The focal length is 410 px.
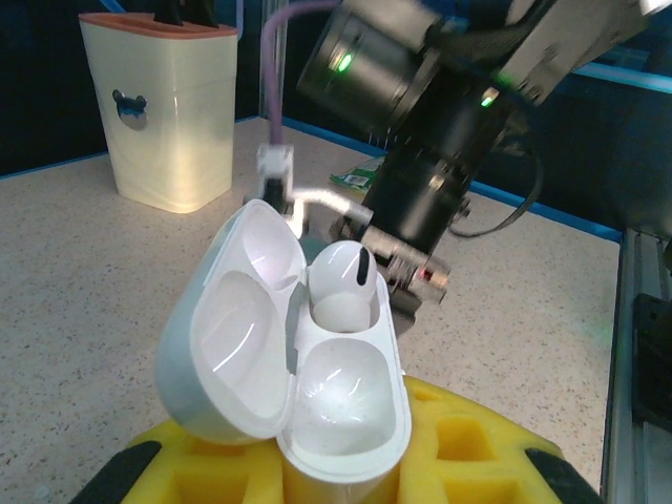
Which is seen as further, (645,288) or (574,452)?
(645,288)

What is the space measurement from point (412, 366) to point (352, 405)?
29.5cm

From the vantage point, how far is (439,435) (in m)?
0.067

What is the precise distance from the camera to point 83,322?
1.113 feet

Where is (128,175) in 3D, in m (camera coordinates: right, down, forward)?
(-0.253, -0.092, 0.495)

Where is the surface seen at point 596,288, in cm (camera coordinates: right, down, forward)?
(31.2, 4.4, 48.4)

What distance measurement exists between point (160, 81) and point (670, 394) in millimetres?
552

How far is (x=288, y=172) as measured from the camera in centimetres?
24.0

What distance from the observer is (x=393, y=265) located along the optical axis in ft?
0.734

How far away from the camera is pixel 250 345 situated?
0.201 feet

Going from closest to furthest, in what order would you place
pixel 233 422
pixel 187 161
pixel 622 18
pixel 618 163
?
pixel 233 422, pixel 622 18, pixel 187 161, pixel 618 163

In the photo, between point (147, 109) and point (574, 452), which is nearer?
point (574, 452)

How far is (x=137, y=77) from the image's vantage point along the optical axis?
41.6cm

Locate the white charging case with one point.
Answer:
(315, 399)

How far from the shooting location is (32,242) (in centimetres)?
41.9

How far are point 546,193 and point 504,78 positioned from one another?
0.549 m

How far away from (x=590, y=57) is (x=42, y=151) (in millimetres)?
672

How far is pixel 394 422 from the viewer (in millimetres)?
61
